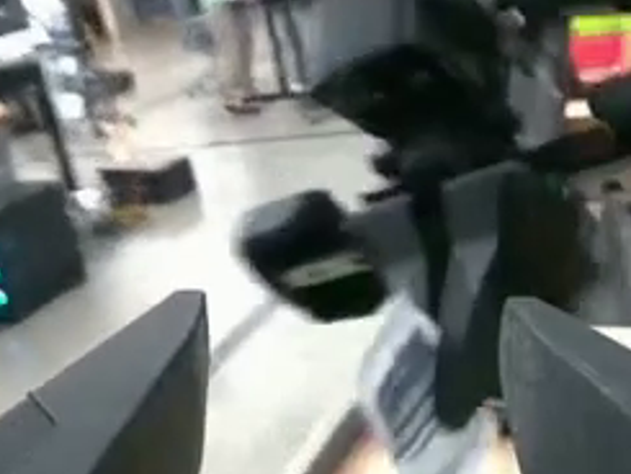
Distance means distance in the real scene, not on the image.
The distance from point 235,387 to point 482,346 is 248 cm.
A string stretched from point 73,351 to point 336,45 would measure 305 cm.
Between point 325,142 and point 518,364, the distance is 503 cm.
